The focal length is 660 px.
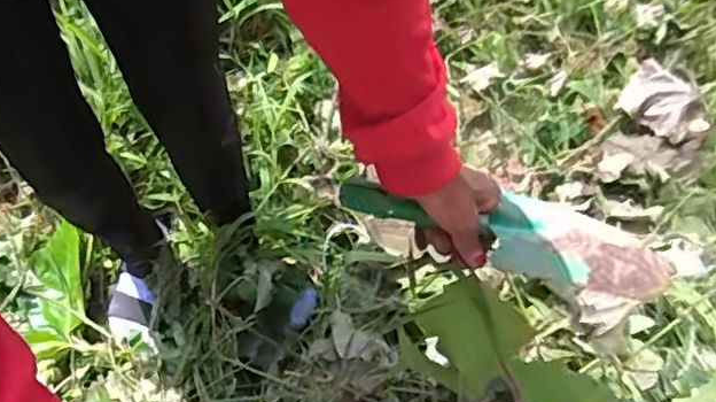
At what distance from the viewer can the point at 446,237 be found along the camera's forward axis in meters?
0.524

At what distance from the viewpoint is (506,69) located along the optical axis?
113.3cm

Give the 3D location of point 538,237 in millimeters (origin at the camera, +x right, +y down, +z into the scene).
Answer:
(135, 29, 528)

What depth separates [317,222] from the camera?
1016 millimetres

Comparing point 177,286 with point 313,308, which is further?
point 313,308

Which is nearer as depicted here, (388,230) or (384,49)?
(384,49)

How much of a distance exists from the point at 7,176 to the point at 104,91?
0.273 meters

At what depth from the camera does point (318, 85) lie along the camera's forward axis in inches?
41.38

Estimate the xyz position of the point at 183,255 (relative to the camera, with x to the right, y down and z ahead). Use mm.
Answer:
(-249, 77, 903)

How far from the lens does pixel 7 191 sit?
3.312 ft

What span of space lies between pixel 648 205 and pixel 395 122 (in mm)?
699

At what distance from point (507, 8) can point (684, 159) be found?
0.386m

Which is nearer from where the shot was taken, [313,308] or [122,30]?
[122,30]

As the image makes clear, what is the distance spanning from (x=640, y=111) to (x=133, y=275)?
800 millimetres

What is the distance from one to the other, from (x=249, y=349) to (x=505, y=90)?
0.578m

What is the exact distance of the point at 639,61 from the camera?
1.123m

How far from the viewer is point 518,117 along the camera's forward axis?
1092mm

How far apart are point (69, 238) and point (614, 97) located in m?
0.861

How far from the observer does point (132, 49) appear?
2.101 feet

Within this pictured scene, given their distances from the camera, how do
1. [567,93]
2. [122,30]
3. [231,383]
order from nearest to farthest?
[122,30]
[231,383]
[567,93]

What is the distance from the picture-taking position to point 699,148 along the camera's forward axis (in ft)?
3.565

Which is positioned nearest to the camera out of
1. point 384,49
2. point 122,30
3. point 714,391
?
point 384,49

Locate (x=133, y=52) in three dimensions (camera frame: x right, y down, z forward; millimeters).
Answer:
(-226, -150, 642)
